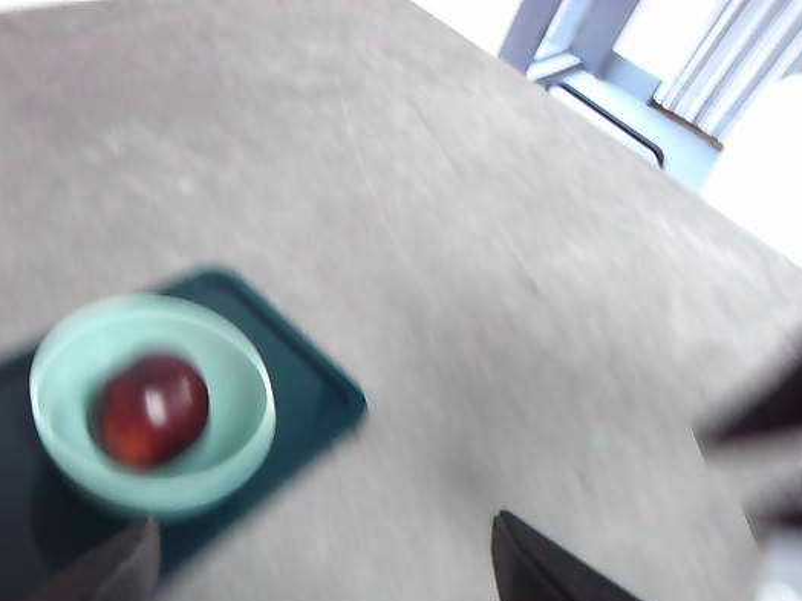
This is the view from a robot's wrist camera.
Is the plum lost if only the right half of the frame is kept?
Yes
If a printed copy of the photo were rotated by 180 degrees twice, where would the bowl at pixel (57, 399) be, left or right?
Left
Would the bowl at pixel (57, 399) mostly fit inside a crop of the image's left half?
Yes
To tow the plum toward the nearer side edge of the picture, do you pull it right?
No
